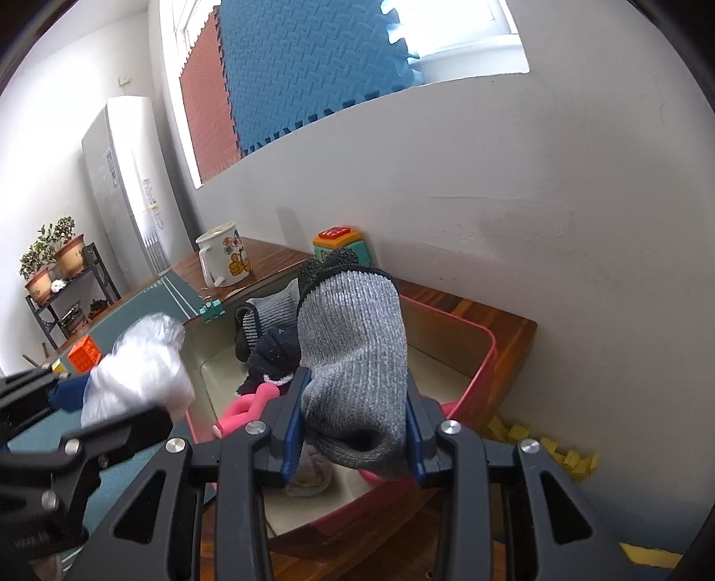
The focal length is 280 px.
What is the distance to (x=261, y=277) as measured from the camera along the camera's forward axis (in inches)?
18.39

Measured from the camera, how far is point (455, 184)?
0.223 metres

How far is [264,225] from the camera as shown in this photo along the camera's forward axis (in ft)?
2.045

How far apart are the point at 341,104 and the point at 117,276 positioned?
6.134 ft

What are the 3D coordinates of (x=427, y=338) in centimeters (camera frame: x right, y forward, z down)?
(6.0, 20.9, 2.6)

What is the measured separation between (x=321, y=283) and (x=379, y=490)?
97mm

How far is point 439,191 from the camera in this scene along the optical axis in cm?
24.0

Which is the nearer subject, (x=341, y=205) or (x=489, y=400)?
(x=489, y=400)

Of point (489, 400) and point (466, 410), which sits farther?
point (489, 400)

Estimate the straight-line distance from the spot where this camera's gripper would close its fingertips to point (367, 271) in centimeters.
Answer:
5.3

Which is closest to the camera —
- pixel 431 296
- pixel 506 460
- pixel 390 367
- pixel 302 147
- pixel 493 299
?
pixel 506 460

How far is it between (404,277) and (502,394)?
0.198 meters

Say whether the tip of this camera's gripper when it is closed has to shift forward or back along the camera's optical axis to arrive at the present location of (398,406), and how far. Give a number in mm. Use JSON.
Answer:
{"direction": "back", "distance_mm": 45}

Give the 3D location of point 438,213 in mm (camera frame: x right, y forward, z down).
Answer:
(87, 257, -92)

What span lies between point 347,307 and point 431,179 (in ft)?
0.638

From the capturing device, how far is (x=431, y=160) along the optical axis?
0.227m

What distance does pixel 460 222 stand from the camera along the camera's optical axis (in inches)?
9.49

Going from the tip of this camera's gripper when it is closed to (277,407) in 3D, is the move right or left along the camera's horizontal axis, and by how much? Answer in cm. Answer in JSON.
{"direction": "left", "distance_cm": 2.7}

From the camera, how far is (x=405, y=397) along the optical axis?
0.090 metres

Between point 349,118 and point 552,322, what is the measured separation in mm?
309

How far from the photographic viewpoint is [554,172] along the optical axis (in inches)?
5.72

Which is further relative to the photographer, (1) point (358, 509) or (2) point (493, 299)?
(2) point (493, 299)

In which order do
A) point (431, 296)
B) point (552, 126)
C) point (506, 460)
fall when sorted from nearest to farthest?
point (506, 460) → point (552, 126) → point (431, 296)

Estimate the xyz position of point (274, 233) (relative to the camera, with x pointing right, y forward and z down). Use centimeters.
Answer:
(-17.7, 60.3, -16.3)

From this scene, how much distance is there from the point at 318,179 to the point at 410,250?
0.592 feet

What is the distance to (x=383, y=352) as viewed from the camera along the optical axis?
95 millimetres

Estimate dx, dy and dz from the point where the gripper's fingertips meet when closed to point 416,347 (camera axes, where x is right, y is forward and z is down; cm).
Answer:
(5.5, 10.3, 0.0)
